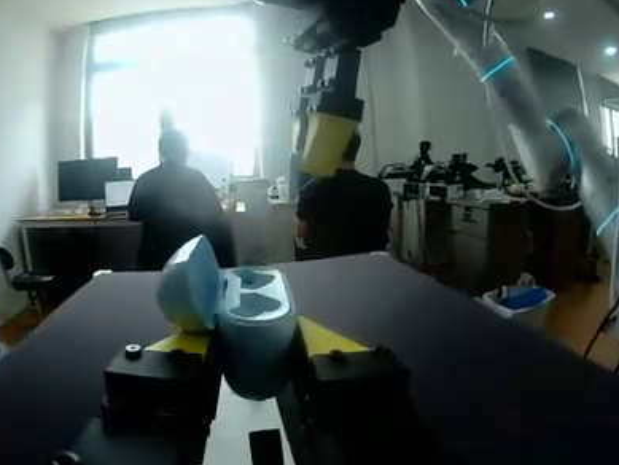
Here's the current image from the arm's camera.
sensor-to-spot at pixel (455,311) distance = 0.5 m
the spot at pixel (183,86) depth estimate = 2.5 m
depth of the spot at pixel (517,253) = 1.8 m
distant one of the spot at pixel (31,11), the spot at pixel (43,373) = The spot at pixel (31,11)
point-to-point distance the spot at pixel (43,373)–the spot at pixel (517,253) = 2.2 m
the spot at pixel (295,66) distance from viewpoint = 2.7 m
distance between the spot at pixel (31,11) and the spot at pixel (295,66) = 2.4 m
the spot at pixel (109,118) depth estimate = 2.4 m
